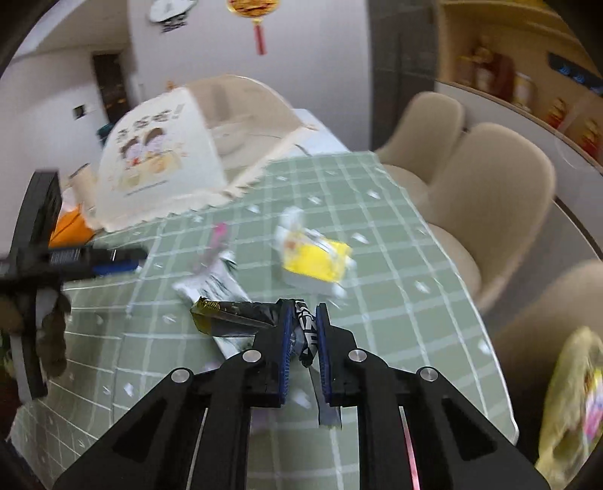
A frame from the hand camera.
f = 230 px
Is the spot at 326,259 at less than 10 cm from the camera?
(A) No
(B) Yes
A
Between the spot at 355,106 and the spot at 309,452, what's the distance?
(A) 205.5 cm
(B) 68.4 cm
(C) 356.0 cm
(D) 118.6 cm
A
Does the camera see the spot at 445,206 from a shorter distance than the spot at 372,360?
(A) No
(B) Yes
A
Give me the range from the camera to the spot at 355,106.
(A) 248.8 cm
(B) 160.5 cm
B
